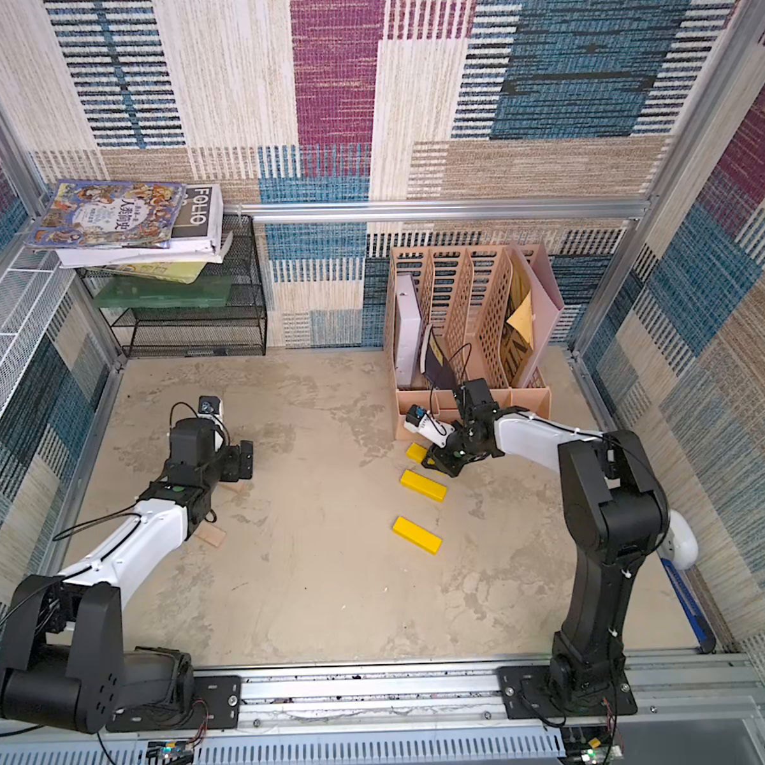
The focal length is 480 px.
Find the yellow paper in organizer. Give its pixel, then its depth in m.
(521, 319), 0.923 m
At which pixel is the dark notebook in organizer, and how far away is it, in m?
(440, 369), 1.099 m
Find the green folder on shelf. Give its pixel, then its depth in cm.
(203, 292), 102.0 cm
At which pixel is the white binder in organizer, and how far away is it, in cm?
(408, 313), 100.7 cm
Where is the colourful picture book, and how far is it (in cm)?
(76, 215), 82.9 cm
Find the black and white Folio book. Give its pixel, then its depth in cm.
(198, 236), 82.1 cm
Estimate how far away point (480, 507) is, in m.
0.960
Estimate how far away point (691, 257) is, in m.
0.878
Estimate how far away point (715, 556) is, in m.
0.847
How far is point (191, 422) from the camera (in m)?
0.720
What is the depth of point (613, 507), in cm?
54.4
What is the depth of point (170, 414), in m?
0.694
